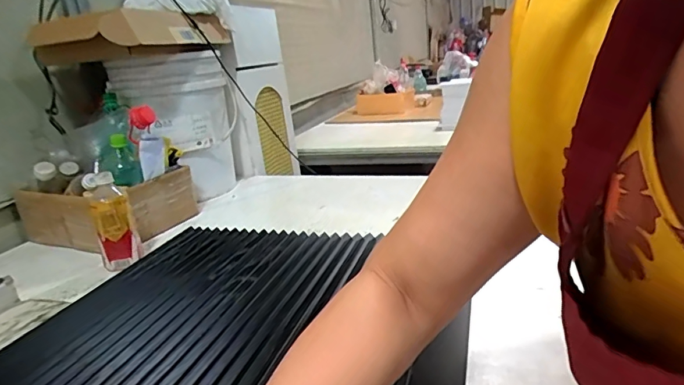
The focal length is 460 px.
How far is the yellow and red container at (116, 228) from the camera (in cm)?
85.4
